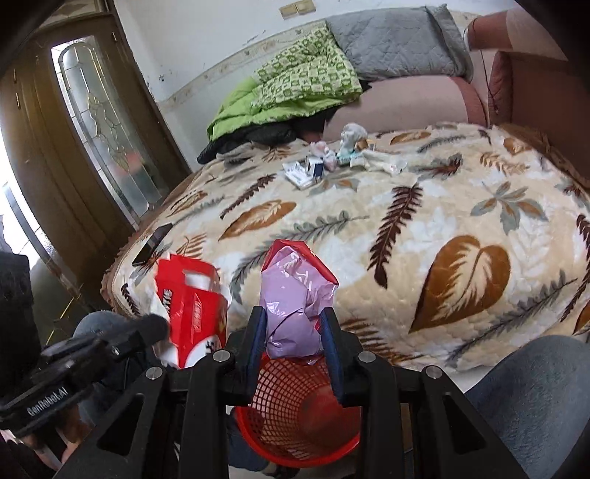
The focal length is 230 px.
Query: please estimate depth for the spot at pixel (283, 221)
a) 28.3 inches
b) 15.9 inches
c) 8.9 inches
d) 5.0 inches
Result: b)
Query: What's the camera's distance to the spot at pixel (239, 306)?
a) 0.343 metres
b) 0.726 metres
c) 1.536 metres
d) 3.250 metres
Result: a)
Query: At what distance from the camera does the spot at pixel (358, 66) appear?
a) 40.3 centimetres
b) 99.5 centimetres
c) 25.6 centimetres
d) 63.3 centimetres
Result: d)
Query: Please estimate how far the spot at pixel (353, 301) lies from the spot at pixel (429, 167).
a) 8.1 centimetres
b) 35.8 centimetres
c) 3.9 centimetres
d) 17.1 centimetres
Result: b)
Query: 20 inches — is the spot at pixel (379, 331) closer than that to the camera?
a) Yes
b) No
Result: a)
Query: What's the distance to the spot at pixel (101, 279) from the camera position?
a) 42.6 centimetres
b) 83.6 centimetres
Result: b)
